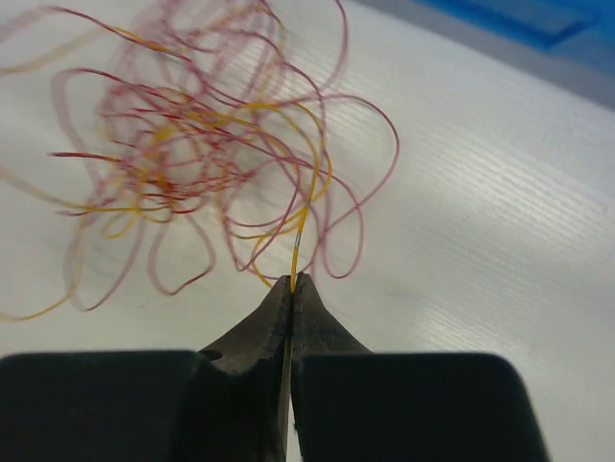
Distance, the surface at (595, 440) to the surface at (313, 45)? Report lengths in inches.
Roughly 10.9in
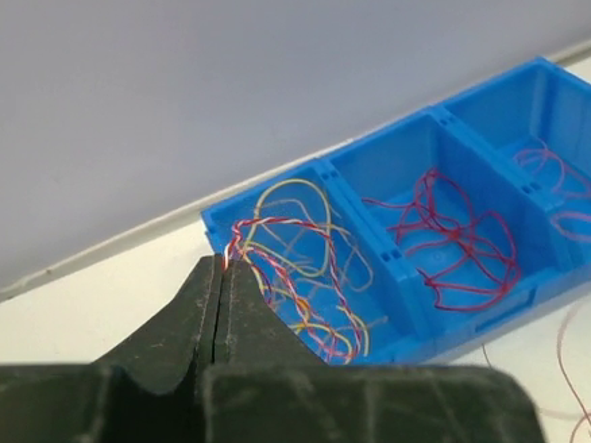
Distance, the surface at (544, 83) to the surface at (51, 24)? Report lengths in inches.
Roughly 22.9in
